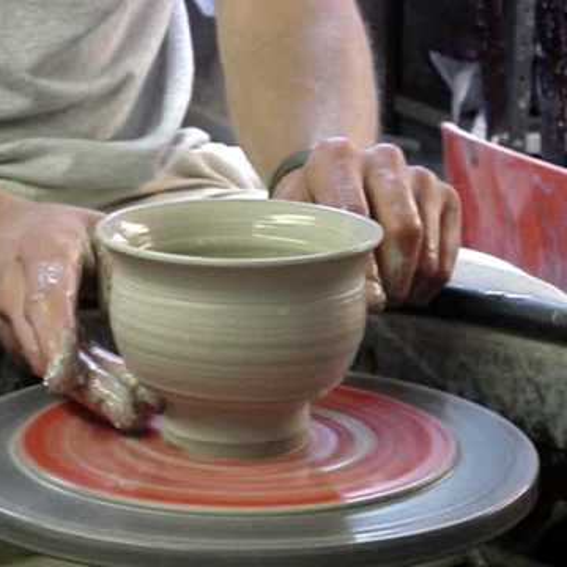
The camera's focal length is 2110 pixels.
(1) How far away does the pot rim located at (268, 262) sit from the point where this was shot, in mm? Just the number.
Solution: 1119
(2) Compute the real length of the pot rim located at (268, 262). Answer in mm. Just the number.
Solution: 159
(3) Can I get the width of the clay pot located at (238, 314), in mm? Just the number.
Solution: 153
(4) At what distance from the camera does the clay pot located at (238, 314) appear, in mm? Just the number.
Solution: 1135
